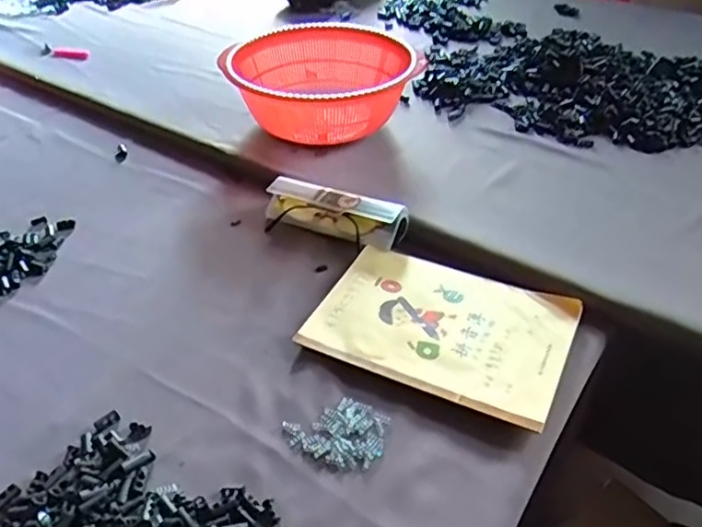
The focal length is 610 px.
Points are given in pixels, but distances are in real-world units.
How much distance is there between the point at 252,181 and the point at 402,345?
0.315 m

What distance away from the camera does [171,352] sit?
0.521m

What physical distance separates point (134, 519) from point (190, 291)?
0.746 feet

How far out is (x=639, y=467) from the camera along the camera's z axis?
0.663 metres

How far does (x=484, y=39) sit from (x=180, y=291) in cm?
76.9

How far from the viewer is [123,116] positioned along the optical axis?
876 millimetres

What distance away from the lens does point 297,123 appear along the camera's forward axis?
73.9 cm

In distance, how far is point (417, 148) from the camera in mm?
773

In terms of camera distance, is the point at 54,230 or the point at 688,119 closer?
the point at 54,230

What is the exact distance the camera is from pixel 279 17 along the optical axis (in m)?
1.214

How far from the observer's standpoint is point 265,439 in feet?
1.488

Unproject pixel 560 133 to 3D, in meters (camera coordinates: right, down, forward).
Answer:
(0.269, -0.167, 0.784)

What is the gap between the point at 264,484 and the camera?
42.5cm

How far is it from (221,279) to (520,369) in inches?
11.36

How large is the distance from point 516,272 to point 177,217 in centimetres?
36.2

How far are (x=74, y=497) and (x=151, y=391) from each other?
0.104 m

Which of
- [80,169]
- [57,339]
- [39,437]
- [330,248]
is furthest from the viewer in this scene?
[80,169]

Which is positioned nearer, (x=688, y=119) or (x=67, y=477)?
(x=67, y=477)

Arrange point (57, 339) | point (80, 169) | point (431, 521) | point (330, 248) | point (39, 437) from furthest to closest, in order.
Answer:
1. point (80, 169)
2. point (330, 248)
3. point (57, 339)
4. point (39, 437)
5. point (431, 521)

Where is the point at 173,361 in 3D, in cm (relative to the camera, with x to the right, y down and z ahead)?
(-14.9, 8.2, 51.3)

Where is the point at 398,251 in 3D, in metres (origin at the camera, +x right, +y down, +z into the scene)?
(0.048, -0.012, 0.616)

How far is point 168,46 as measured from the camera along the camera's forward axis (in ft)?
3.543

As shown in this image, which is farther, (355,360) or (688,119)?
(688,119)
